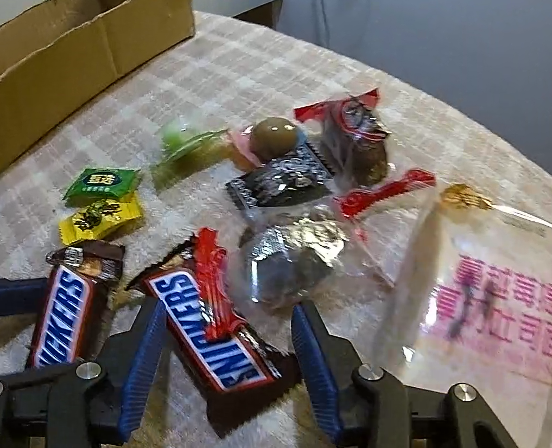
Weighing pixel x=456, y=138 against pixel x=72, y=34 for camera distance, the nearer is pixel x=72, y=34.
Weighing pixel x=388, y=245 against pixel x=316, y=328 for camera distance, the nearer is pixel x=316, y=328.
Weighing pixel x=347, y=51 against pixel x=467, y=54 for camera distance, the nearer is pixel x=467, y=54.
